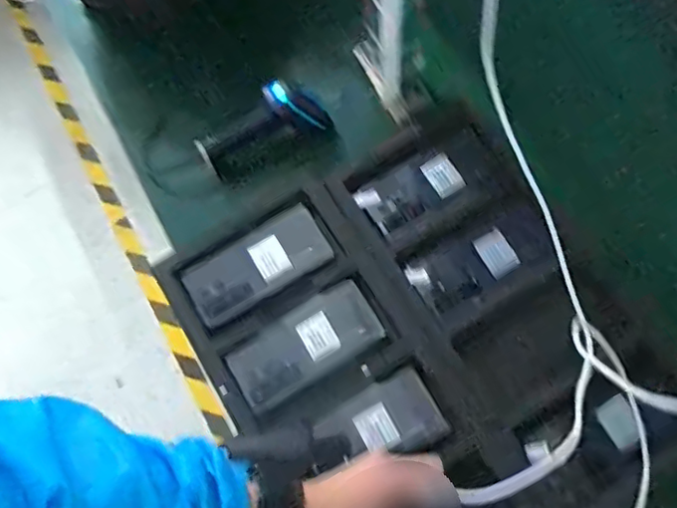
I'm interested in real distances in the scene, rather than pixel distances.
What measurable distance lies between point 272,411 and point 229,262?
0.588 feet

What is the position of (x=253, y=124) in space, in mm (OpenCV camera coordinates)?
(-107, -164, 780)

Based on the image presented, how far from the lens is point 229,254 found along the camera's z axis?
72.9cm

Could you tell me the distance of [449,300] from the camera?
2.305ft

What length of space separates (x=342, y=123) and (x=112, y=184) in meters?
1.023

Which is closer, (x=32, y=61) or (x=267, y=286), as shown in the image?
(x=267, y=286)

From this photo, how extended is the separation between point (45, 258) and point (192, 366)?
0.479 metres

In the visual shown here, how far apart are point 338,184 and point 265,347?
0.220m

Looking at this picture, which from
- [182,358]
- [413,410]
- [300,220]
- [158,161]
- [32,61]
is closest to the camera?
[413,410]

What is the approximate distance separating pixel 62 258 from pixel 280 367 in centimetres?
110.6

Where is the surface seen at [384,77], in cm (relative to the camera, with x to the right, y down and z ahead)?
(6.0, -22.6, 78.6)

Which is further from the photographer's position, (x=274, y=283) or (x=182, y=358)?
(x=182, y=358)

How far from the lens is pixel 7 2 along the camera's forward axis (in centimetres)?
175.8

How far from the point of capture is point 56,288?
157.1cm

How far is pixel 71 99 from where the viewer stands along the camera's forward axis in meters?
1.783

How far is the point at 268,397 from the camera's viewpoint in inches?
26.67

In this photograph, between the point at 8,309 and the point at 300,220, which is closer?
the point at 300,220

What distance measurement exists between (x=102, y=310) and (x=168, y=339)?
183 millimetres

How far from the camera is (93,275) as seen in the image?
1.575 m

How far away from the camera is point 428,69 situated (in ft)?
2.533

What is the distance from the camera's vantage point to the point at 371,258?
0.724 meters

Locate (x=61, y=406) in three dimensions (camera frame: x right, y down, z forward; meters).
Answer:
(-0.193, 0.106, 0.437)

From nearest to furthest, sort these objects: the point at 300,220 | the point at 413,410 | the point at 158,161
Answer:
the point at 413,410
the point at 300,220
the point at 158,161
